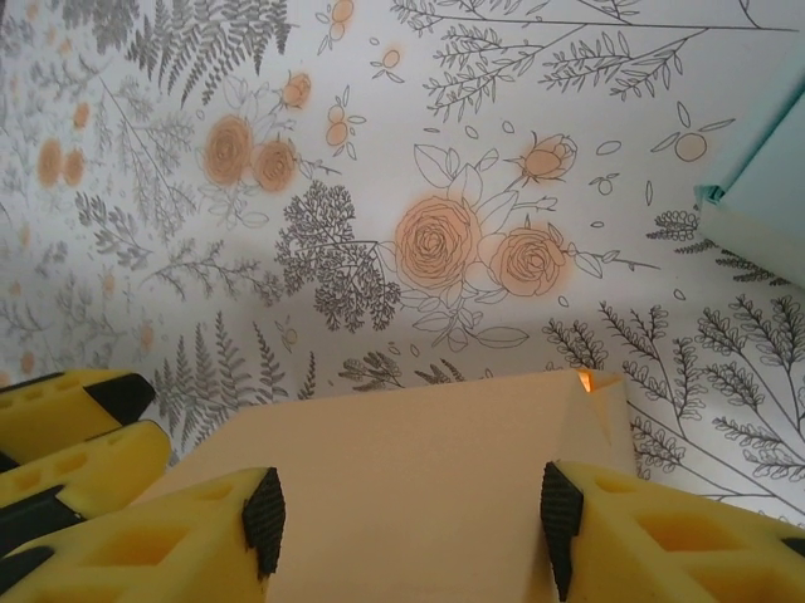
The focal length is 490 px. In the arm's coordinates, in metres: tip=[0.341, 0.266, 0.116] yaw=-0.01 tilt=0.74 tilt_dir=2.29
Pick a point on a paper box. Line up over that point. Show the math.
Paper box: pixel (411, 484)
Going straight down, the gripper lands at: (495, 446)
Gap right in the image ≈ -0.019 m
Gap up in the image ≈ -0.009 m
Image right, in the arm's axes = (cos(yaw), sin(yaw)) = (cos(-0.01), sin(-0.01)) = (1.000, -0.010)
Image up, in the arm's axes = (-sin(yaw), cos(yaw)) = (0.010, 1.000)
Move = gap right × image right + gap up × image up = -0.019 × (1.000, -0.010) + (-0.009) × (0.010, 1.000) = (-0.019, -0.009) m
Target = tip + move = (0.341, 0.266) + (-0.019, -0.009) = (0.322, 0.257) m
Length of the move = √((-0.019)² + (-0.009)²) = 0.021 m
Lined up before moving (within 0.02 m)? 0.021 ≥ 0.02, so no
